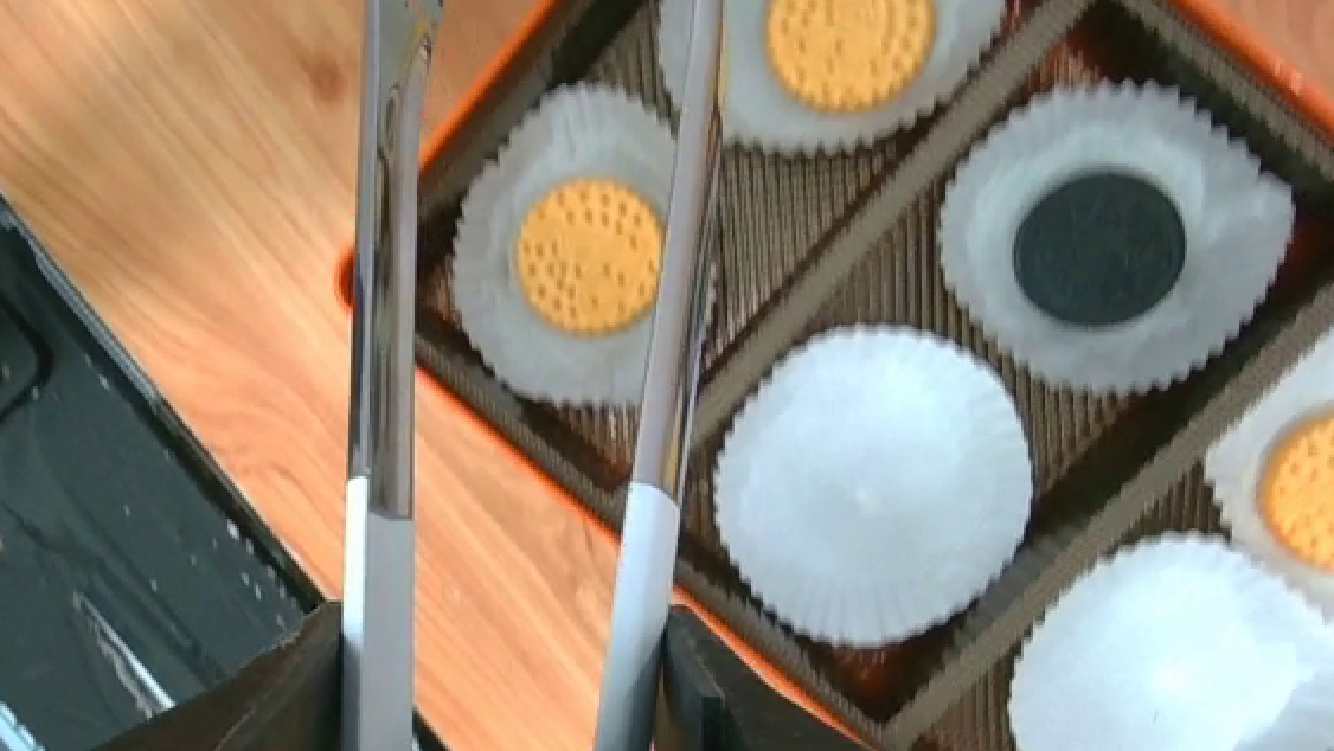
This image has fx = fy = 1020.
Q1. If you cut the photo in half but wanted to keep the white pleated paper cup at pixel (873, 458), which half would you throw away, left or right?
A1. left

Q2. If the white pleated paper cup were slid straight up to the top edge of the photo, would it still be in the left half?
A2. no

